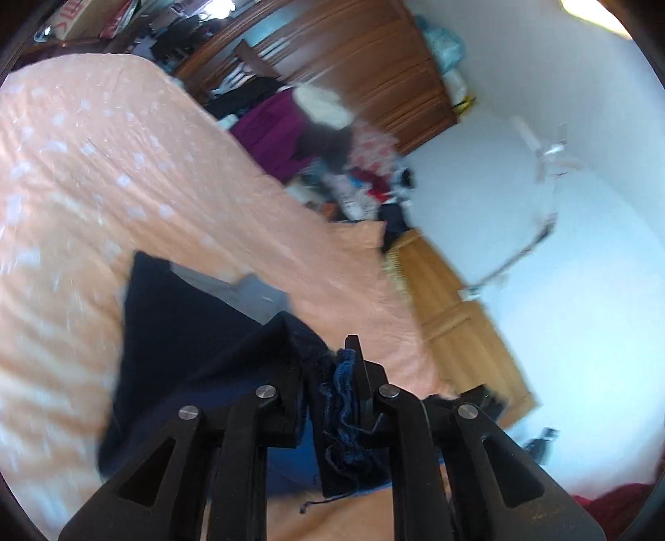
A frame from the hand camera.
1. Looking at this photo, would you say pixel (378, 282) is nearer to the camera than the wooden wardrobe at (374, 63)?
yes
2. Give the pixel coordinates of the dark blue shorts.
(187, 341)
